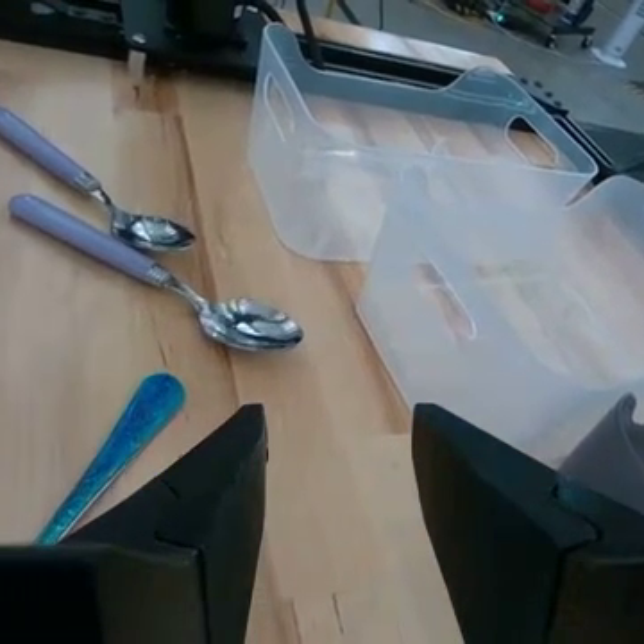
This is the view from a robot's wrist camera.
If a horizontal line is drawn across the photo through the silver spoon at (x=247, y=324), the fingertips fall below it.
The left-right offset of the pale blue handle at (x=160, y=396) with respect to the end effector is 3in left.
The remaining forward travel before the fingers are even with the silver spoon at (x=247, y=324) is 6in.
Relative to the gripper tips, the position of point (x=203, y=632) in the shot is lower.
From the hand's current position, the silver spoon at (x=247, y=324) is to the left.
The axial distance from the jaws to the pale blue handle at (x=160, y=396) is 5in.
